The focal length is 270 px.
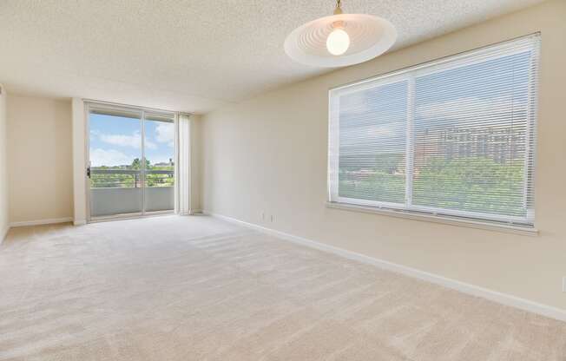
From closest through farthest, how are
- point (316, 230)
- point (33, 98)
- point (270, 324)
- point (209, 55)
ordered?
point (270, 324) < point (209, 55) < point (316, 230) < point (33, 98)

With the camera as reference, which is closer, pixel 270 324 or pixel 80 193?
pixel 270 324

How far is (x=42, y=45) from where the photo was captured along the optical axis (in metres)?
2.99

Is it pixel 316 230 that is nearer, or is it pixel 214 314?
pixel 214 314

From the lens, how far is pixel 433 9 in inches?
89.5

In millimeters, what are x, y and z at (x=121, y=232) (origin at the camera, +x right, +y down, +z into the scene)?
(-2902, 926, 4902)

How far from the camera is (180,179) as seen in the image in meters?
6.73

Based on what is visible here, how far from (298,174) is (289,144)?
53cm

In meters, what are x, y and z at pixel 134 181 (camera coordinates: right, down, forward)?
(-3.39, 0.03, 6.22)

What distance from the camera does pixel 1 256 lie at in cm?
347

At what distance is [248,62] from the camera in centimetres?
347

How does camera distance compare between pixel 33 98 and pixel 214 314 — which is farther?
pixel 33 98

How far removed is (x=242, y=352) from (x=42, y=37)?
11.7 ft

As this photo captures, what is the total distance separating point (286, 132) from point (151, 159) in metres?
3.71

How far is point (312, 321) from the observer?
6.86ft

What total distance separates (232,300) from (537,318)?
2463 mm

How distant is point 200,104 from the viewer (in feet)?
19.1

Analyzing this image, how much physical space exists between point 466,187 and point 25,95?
7.31m

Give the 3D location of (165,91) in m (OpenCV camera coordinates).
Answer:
(-2.06, -1.56, 4.80)

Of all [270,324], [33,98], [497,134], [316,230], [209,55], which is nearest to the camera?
[270,324]

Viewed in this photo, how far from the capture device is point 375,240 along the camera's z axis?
3.32 meters

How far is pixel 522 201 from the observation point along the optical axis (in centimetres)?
233

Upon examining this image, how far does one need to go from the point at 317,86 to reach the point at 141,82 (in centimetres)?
273
